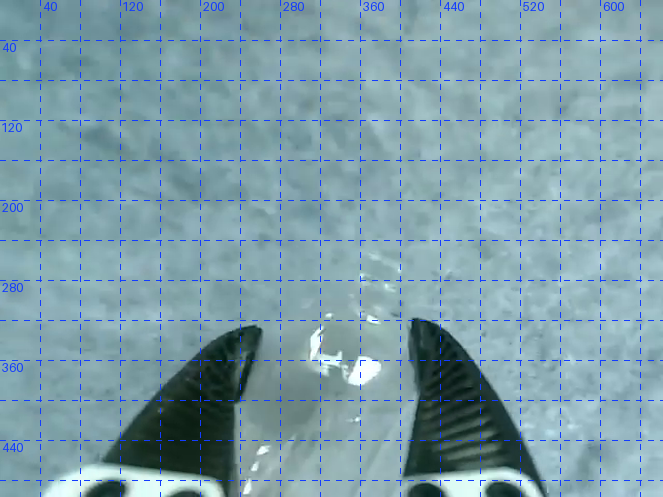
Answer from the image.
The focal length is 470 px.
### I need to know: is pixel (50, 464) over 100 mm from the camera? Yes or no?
yes

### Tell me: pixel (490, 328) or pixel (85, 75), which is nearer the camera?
pixel (85, 75)

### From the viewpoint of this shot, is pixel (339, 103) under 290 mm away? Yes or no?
yes

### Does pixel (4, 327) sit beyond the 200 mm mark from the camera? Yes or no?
no

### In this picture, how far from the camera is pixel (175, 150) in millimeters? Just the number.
119

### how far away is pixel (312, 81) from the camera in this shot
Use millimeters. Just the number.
115

